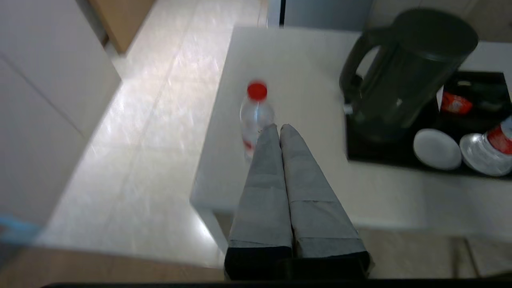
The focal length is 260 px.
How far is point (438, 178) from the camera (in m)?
0.552
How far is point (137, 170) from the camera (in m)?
1.492
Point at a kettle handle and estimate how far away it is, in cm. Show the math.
Pixel: (374, 37)
Edge pixels: (343, 92), (379, 28)
Span in pixels = sqrt((379 - 343)^2 + (92 - 28)^2) = 73 px
Physical span ≈ 13.1 cm
Depth = focal length * physical span / span in pixels = 260 * 13.1 / 73 = 46.7 cm
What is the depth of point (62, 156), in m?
1.404
